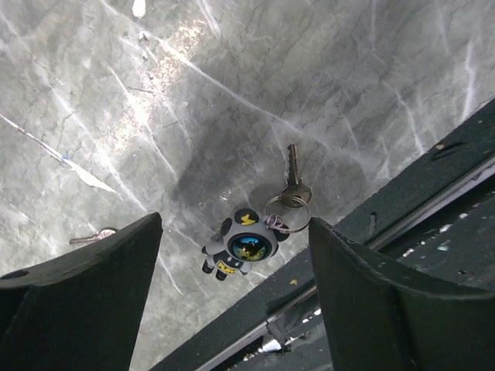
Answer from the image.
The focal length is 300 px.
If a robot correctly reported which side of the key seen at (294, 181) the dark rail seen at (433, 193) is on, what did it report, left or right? right
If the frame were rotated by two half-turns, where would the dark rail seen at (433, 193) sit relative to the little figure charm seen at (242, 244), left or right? right
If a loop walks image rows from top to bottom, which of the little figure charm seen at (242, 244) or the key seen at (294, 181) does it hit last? the little figure charm
